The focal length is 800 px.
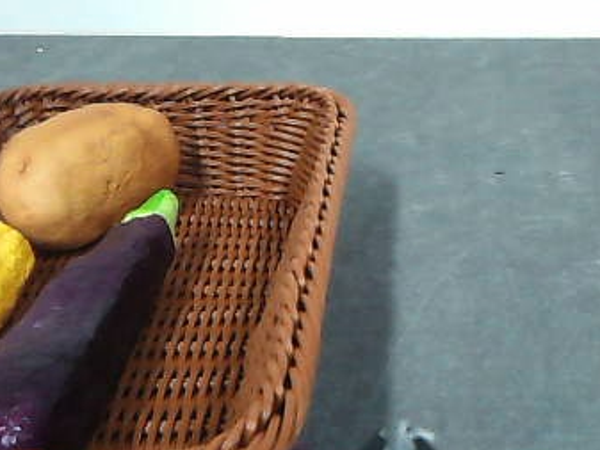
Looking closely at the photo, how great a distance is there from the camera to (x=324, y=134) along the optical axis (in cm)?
39.9

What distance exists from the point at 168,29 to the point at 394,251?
0.429 meters

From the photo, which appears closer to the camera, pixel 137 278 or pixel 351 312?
pixel 137 278

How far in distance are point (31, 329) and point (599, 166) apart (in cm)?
34.9

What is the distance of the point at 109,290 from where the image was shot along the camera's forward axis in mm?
306

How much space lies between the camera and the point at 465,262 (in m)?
0.400

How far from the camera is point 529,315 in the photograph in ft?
1.168

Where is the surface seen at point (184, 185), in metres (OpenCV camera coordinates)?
(-0.062, -0.021, 0.452)

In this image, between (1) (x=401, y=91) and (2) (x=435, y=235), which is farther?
(1) (x=401, y=91)

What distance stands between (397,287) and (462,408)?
90 mm

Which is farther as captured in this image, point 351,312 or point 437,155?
point 437,155

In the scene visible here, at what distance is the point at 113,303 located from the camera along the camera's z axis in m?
0.301

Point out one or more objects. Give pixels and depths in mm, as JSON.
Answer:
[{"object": "potato", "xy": [86, 171], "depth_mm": 380}, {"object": "eggplant", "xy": [63, 344], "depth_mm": 276}, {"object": "basket", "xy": [276, 319], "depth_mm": 262}]

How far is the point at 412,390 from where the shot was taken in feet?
1.042

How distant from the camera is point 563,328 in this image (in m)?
0.346

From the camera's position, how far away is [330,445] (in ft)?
0.964

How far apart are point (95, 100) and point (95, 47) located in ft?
1.018

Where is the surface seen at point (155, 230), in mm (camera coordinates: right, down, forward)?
(-60, 3, 349)
